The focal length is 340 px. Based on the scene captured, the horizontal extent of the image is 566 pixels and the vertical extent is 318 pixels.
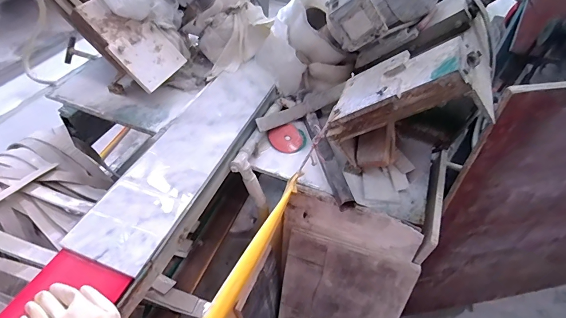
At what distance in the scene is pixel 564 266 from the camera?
1230 mm

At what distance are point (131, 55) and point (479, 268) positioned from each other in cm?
124.7

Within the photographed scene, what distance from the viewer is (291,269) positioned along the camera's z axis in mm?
899

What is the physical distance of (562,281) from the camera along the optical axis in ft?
4.25

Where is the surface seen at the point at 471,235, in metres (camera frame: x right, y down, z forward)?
(0.520, 0.210, 0.943)

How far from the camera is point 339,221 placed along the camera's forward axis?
0.79 metres

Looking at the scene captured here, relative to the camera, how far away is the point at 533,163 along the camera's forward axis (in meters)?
0.76

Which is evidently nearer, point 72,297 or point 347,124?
point 72,297

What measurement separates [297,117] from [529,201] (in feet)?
2.06

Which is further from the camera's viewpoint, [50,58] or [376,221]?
[50,58]

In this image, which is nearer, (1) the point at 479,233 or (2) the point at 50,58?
(1) the point at 479,233

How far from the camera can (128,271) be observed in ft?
1.77

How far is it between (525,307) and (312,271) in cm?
102.8

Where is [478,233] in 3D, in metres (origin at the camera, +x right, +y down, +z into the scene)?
(0.536, 0.201, 0.939)

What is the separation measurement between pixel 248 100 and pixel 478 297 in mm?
1189

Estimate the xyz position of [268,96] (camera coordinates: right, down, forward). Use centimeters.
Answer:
(-3.9, -16.6, 87.9)

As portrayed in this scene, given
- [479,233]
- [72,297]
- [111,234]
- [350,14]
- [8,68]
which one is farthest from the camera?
[8,68]

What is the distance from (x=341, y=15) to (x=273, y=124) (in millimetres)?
303

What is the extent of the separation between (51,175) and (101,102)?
0.809 feet

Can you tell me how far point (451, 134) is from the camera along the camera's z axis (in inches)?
33.85

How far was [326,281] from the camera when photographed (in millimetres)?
888

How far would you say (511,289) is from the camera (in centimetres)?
133.5

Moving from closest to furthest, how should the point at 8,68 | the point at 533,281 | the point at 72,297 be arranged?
the point at 72,297 → the point at 533,281 → the point at 8,68
